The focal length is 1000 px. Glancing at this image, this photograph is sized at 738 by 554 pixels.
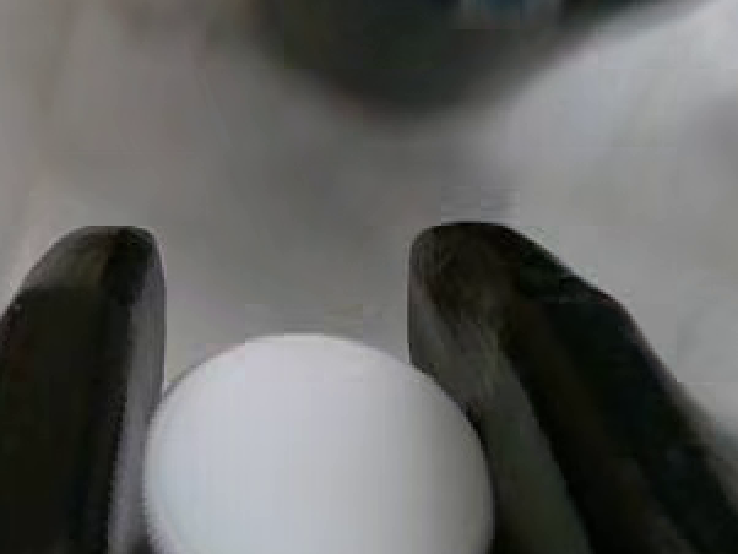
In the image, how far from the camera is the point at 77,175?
707 mm

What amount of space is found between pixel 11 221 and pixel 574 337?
0.68 metres

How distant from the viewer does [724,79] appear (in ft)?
2.52

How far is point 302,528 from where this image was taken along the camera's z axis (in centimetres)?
7.4

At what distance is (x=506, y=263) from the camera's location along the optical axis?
0.08 metres

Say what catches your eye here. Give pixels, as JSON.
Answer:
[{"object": "clear bottle", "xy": [319, 516]}]

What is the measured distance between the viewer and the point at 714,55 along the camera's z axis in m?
0.77

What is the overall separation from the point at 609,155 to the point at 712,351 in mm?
152

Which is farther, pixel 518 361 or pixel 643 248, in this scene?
pixel 643 248

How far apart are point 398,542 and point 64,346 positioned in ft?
0.09

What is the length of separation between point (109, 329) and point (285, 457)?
17 millimetres

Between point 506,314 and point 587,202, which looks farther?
point 587,202

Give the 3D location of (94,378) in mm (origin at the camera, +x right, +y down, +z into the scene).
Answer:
(-19, 7, 67)

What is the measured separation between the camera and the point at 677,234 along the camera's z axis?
746mm

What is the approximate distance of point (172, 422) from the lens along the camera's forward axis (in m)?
0.08

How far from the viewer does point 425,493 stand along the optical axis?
77 millimetres

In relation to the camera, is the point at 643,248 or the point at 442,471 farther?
the point at 643,248

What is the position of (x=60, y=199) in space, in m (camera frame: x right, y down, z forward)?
(-0.225, -0.056, 0.703)
